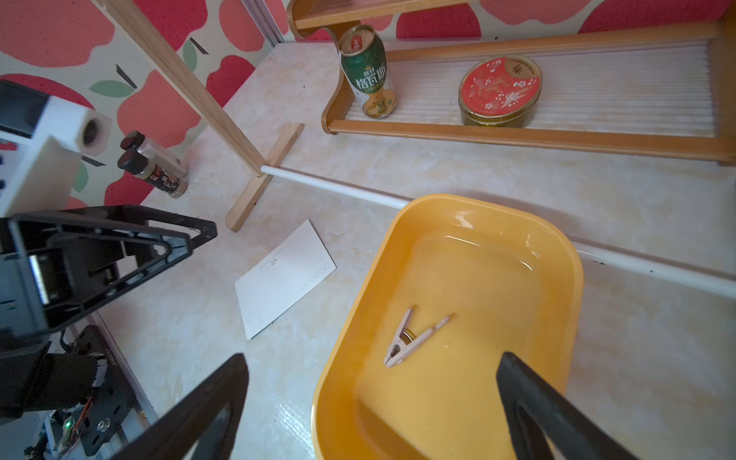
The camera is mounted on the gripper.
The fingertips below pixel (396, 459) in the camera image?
no

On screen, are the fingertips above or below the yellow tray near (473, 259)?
below

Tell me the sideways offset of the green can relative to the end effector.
left by 11 millimeters

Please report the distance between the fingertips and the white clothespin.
about 189 millimeters

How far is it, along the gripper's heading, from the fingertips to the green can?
about 344 millimeters

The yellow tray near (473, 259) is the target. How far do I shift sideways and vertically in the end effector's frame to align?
right by 113 millimeters and down by 74 millimeters

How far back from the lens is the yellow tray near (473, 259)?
about 285 millimeters

